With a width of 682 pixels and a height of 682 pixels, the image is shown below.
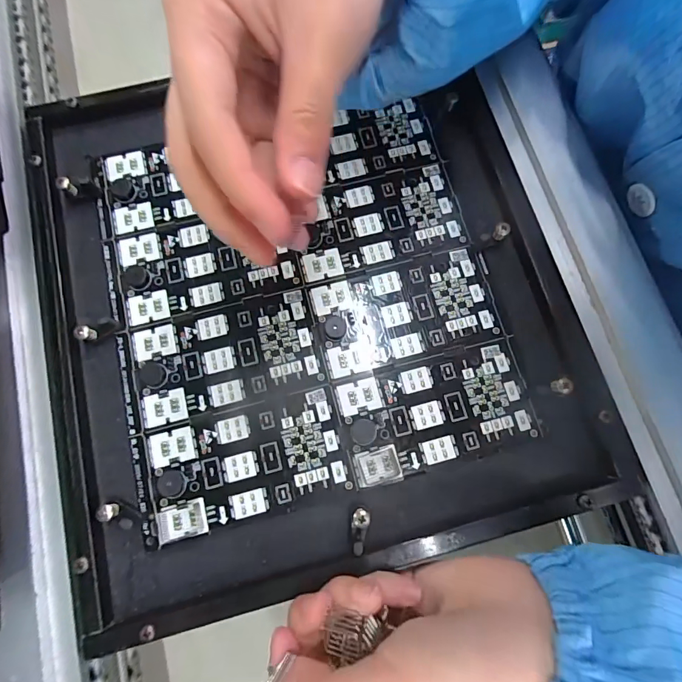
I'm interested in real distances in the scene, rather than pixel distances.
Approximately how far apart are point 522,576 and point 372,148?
23.6cm

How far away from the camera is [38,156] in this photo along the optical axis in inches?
9.04

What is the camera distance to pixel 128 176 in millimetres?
239

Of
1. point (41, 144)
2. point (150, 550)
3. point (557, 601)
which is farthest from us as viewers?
point (41, 144)

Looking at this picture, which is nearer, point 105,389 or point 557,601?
point 557,601

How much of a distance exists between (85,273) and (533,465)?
264mm

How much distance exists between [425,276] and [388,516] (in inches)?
5.09

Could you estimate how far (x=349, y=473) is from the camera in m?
0.20

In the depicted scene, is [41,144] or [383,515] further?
[41,144]

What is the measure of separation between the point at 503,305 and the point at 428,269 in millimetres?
46

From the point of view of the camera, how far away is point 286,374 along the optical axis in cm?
21.3

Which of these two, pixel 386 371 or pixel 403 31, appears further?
pixel 386 371

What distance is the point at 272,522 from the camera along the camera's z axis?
0.20m

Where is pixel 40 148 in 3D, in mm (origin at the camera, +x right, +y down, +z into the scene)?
(-177, -113, 234)

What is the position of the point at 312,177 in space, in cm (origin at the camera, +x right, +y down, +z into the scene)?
(-0.9, -5.2, 12.7)

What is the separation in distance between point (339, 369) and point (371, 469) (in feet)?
0.17

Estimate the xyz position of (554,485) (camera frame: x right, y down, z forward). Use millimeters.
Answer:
(108, 73, 201)

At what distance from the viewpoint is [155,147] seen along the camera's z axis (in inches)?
9.61

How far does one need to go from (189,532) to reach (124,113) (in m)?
0.25

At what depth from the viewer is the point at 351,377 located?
21.3 cm

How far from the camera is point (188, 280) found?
225 mm

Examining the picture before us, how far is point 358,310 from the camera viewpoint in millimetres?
222

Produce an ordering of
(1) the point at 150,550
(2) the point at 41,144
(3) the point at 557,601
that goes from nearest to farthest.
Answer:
(3) the point at 557,601 → (1) the point at 150,550 → (2) the point at 41,144
